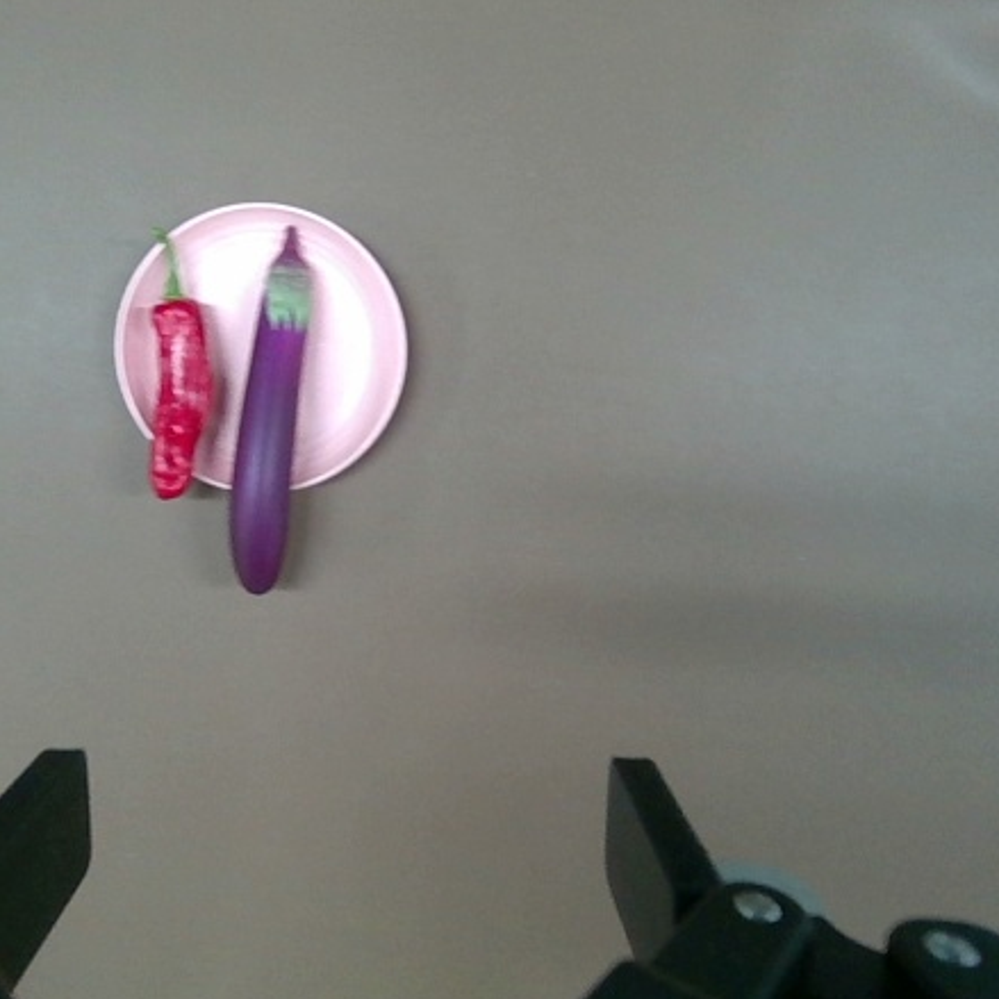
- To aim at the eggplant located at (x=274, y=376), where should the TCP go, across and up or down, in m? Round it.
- Roughly 0.08 metres to the left and 0.09 metres up.
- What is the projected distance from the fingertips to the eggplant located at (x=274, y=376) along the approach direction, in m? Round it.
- 0.43 metres in the pointing direction.
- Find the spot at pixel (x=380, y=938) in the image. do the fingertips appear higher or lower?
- The fingertips are higher in the image.
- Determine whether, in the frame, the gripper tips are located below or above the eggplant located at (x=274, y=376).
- In the frame, the gripper tips are below the eggplant located at (x=274, y=376).
